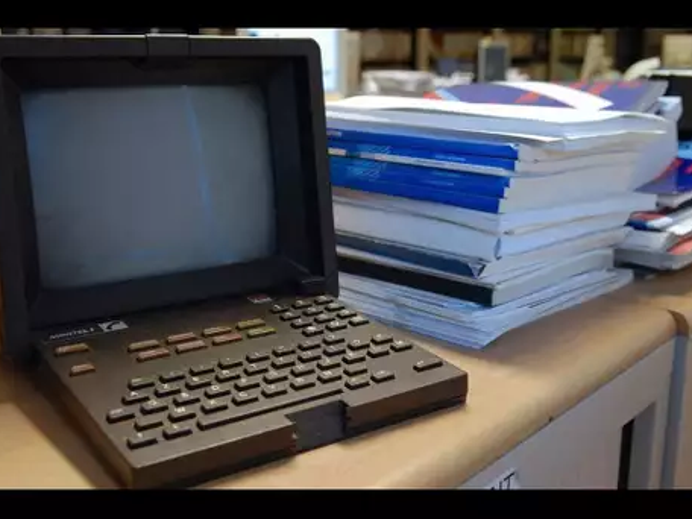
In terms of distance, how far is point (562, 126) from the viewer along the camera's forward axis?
67cm

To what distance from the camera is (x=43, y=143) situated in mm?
568

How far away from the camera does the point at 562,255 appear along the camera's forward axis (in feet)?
2.44

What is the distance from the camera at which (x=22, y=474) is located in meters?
0.45

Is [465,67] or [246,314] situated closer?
[246,314]

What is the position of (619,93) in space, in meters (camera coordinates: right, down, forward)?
(0.31, -0.19, 1.00)

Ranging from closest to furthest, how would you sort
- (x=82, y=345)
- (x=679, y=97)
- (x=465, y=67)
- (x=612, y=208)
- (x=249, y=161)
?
1. (x=82, y=345)
2. (x=249, y=161)
3. (x=612, y=208)
4. (x=679, y=97)
5. (x=465, y=67)

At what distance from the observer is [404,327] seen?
0.70 m

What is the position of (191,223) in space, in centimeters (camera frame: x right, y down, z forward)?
(-11, -3, 63)

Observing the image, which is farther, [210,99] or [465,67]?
[465,67]

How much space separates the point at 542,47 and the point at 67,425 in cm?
478

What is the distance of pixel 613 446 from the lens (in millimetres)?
675

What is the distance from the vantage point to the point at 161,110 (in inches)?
24.1

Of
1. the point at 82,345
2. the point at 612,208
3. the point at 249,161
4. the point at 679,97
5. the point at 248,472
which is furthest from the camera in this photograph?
the point at 679,97

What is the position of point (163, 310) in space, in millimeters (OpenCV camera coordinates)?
(-128, 36, 612)

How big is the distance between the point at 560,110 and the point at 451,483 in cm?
42

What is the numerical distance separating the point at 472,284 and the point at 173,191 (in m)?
0.24

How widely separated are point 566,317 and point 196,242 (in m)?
0.31

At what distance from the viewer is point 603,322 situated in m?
0.72

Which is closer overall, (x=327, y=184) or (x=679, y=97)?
(x=327, y=184)

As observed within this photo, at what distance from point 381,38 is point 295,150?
12.6 ft

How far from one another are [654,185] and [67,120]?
2.03 feet

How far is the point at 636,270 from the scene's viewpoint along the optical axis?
2.85 ft
